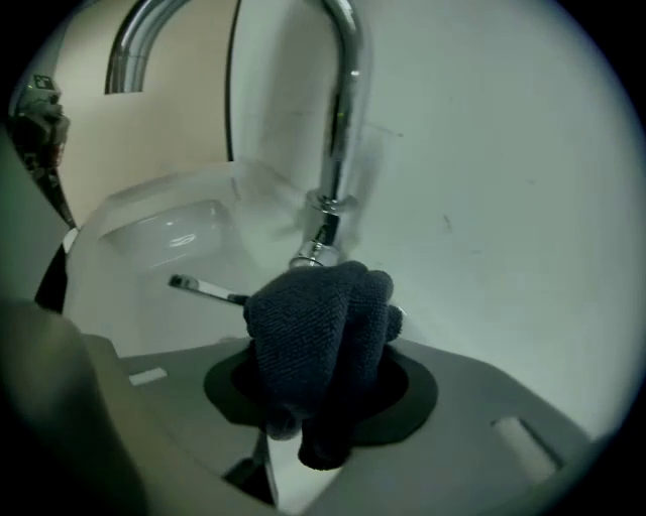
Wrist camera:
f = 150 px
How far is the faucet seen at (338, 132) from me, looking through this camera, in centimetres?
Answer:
7.9
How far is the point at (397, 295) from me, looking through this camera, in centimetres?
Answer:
16.4
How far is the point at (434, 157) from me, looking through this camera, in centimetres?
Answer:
9.1
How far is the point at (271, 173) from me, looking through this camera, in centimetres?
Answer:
33.1
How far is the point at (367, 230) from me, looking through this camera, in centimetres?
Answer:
17.5
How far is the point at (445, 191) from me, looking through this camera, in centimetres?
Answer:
9.5
